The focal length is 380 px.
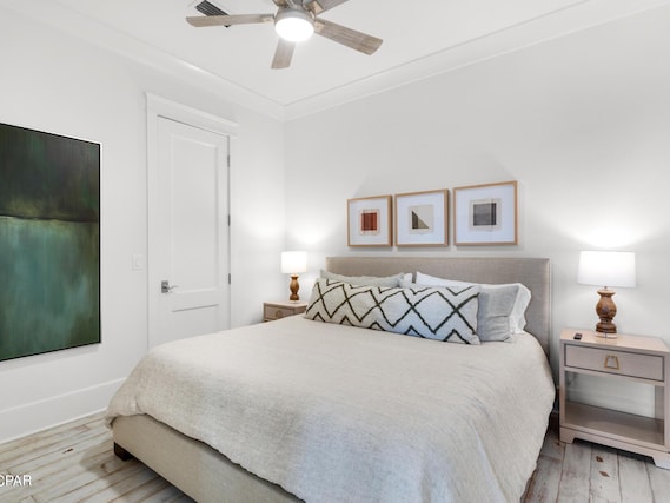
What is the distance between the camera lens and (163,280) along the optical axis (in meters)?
3.12

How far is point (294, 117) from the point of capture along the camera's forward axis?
13.7 feet

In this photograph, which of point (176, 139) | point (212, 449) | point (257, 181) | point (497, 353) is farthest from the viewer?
point (257, 181)

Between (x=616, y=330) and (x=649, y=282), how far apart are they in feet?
1.18

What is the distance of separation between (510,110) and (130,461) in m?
3.44

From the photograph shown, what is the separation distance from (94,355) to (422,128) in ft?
10.4

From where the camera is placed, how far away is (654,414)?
7.75 feet

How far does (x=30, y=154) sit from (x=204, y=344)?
1.68 metres

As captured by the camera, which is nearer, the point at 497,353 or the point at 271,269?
the point at 497,353

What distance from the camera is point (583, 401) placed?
258cm

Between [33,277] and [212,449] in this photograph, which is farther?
[33,277]

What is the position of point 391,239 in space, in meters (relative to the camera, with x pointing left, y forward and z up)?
(-0.52, 3.48, 0.11)

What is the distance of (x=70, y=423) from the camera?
2525 mm

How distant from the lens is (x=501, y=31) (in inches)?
109

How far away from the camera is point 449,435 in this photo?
1.21 m

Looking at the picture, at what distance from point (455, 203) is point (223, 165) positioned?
217 centimetres

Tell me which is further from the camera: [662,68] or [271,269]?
[271,269]

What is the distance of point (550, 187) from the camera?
271 centimetres

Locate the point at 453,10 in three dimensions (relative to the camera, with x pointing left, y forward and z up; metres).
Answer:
(-0.78, 2.51, 1.60)

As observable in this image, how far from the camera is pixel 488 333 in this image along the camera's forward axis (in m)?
2.31

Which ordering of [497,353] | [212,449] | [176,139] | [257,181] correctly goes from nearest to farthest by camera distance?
[212,449], [497,353], [176,139], [257,181]

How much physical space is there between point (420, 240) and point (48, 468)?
9.62ft

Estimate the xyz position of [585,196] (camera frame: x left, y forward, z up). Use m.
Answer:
(-1.69, 2.58, 0.37)
